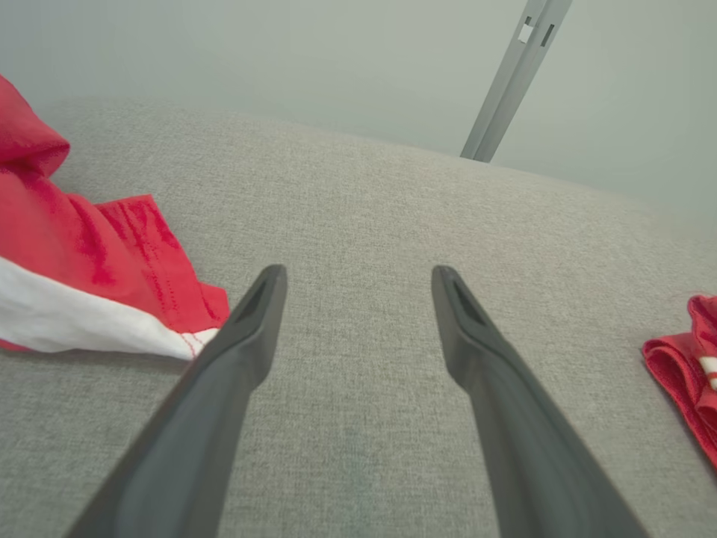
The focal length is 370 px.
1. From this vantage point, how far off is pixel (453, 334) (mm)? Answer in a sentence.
Measured from the camera, pixel (453, 334) is 85 millimetres away.
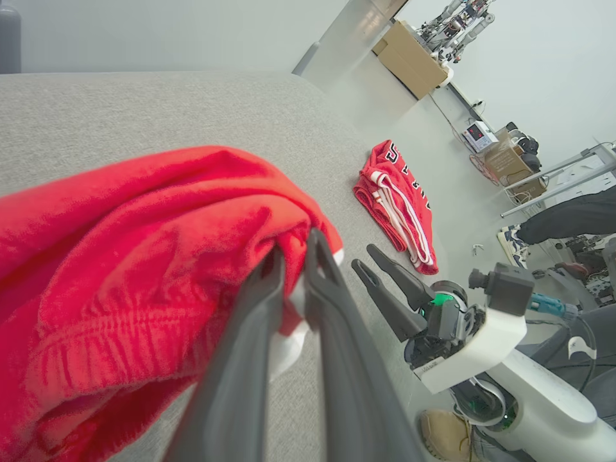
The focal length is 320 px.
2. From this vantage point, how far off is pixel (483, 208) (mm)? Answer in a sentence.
Measured from the camera, pixel (483, 208) is 2344 millimetres away.
